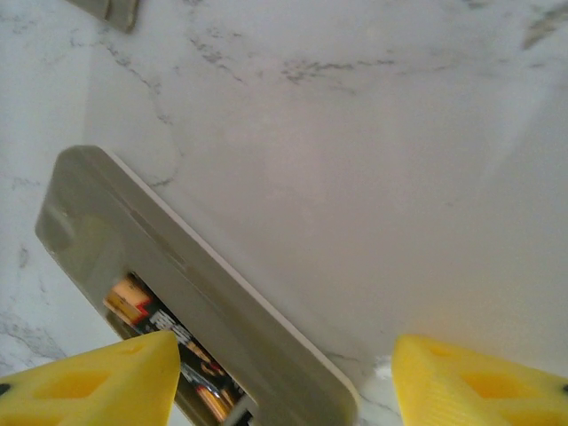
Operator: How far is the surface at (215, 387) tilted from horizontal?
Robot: ~9°
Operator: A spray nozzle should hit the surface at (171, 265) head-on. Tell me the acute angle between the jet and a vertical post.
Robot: ~35°
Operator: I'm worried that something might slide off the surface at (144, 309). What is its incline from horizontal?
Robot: ~16°
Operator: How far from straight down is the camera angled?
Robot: ~28°
